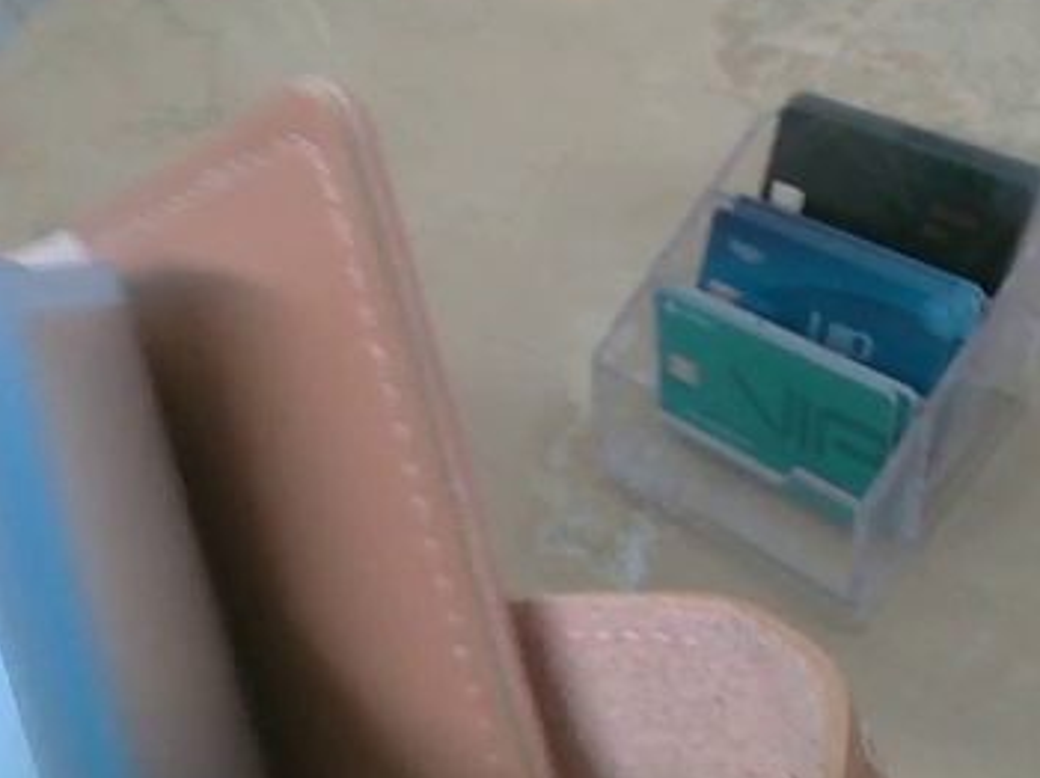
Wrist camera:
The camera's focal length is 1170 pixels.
Where would the black credit card @ (949, 203) land, top or bottom, once the image is given a quarter-turn clockwise?

bottom

To spot the blue card @ (869, 301) near the beginning of an edge-to-edge sweep of the photo, should the sweep begin at the right or left edge?

right

Suppose a fan blew on the black credit card @ (949, 203) from the side that faces away from the centre of the picture. Which way would it get pushed, left or right?

left

